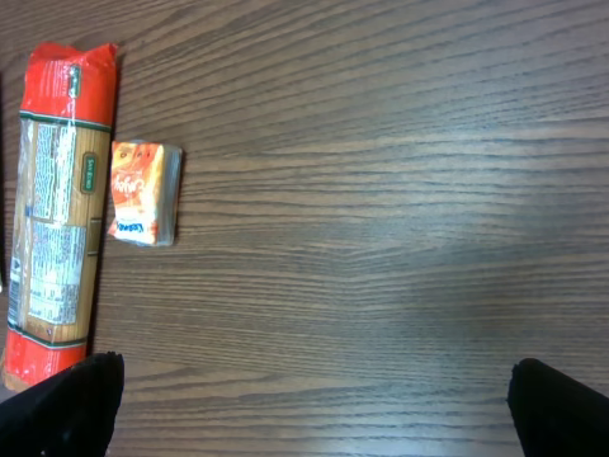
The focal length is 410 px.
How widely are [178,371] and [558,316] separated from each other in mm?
279

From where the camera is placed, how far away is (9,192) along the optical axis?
15.78 inches

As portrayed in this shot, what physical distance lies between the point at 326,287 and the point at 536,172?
5.96 inches

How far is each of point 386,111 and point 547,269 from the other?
0.458ft

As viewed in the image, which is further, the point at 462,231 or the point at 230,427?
the point at 230,427

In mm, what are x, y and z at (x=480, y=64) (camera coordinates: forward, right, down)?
(249, 108, -101)

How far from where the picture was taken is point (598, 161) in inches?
8.99

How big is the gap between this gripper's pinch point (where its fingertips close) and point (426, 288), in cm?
18.6

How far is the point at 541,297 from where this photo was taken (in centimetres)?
24.1

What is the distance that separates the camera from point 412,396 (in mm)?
270

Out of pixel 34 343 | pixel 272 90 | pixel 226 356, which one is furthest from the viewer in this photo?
pixel 34 343

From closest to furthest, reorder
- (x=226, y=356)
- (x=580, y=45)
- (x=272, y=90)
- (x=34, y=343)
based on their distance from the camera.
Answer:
(x=580, y=45), (x=272, y=90), (x=226, y=356), (x=34, y=343)

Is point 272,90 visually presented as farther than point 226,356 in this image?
No

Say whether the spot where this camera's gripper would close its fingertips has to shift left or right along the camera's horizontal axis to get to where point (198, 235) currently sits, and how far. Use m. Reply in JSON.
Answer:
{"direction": "left", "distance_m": 0.085}

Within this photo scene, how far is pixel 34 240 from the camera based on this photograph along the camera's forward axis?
340 mm

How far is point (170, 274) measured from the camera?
336 mm

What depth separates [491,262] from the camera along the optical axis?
0.25m

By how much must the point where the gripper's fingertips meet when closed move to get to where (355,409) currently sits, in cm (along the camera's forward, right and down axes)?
(18.9, 3.3, 9.1)

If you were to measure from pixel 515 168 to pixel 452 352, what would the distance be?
0.12 m

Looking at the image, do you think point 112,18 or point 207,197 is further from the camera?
point 112,18

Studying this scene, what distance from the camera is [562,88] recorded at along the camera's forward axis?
233mm

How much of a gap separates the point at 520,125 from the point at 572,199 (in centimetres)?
5.3

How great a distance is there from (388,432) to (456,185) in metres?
0.17

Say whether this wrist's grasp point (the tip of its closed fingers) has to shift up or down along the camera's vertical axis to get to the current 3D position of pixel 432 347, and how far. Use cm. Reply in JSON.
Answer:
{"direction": "down", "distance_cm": 4.3}

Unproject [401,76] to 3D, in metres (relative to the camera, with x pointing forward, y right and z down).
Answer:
(0.266, 0.063, -0.099)

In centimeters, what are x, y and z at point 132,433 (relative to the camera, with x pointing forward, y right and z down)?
(35.6, -14.7, 17.6)

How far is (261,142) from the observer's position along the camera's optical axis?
0.30 m
